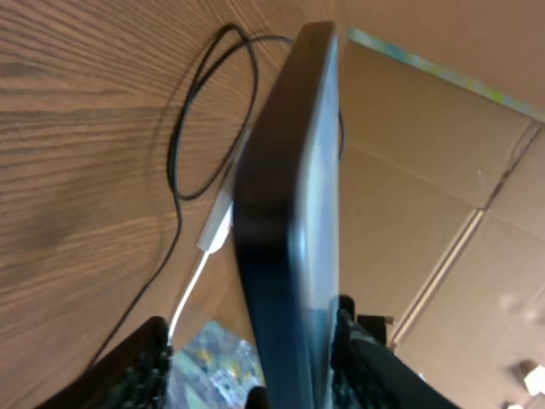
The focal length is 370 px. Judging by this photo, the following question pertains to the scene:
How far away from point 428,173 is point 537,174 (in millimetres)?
215

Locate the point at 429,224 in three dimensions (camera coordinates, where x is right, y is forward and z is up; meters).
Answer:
(0.364, 0.870, -0.046)

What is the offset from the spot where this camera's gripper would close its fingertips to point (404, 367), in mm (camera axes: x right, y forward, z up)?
(29, -26, 4)

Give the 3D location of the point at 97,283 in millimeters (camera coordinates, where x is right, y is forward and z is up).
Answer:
(-171, 351, -77)

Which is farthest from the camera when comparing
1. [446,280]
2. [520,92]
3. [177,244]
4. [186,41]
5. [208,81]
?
[446,280]

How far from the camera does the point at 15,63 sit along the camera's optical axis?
0.18 meters

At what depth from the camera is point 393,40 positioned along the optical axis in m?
0.75

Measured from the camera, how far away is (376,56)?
0.86 meters

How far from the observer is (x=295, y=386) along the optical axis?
6.7cm

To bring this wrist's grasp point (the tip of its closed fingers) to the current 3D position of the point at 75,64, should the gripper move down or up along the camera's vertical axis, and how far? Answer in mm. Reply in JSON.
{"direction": "up", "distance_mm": 115}

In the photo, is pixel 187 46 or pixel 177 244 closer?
pixel 187 46

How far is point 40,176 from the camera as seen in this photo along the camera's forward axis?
0.22m

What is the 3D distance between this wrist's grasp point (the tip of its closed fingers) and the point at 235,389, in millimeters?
1114

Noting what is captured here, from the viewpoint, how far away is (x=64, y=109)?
0.711 feet

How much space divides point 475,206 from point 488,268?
14.6cm

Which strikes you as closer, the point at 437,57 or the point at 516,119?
the point at 437,57

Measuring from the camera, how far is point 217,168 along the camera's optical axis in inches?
19.62

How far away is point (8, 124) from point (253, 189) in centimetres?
19.9

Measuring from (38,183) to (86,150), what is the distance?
4.0 cm

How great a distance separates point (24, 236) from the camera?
23.6 centimetres

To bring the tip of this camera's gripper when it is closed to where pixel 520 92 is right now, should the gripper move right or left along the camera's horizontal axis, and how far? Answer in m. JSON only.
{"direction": "right", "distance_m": 0.468}

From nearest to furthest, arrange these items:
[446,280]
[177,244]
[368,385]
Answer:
[368,385] < [177,244] < [446,280]

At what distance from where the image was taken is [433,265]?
0.88 m

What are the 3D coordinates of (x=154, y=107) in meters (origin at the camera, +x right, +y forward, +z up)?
(-0.097, 0.299, 0.080)

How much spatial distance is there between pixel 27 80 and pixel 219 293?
2.689 ft

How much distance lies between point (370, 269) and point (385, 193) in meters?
0.19

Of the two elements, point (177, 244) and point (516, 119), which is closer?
point (177, 244)
